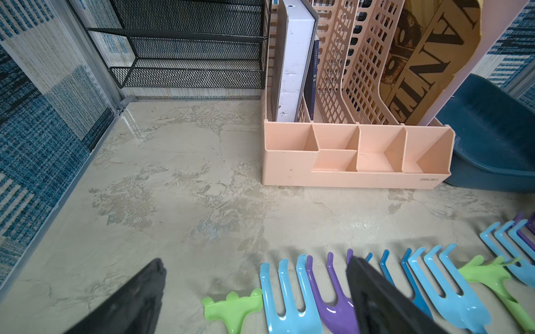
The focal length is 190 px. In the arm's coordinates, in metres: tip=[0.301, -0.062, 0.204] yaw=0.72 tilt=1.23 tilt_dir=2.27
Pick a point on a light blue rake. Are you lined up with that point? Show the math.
Light blue rake: pixel (289, 303)
Going straight down, the gripper lands at: (253, 317)
Offset right in the image ≈ 0.045 m
Offset up in the image ≈ 0.013 m
Image right, in the arm's axes = (cos(yaw), sin(yaw)) = (cos(0.72), sin(0.72)) = (0.752, 0.659)
Image up, in the arm's axes = (-sin(yaw), cos(yaw)) = (-0.659, 0.752)
Move = offset right × image right + offset up × image up = 0.045 × (0.752, 0.659) + 0.013 × (-0.659, 0.752) = (0.025, 0.039) m
Goal = tip + move = (0.301, -0.062) + (0.025, 0.039) = (0.326, -0.023) m
Distance to move = √(0.025² + 0.039²) = 0.046 m
Lined up (within 0.02 m)? 0.046 ≥ 0.02, so no
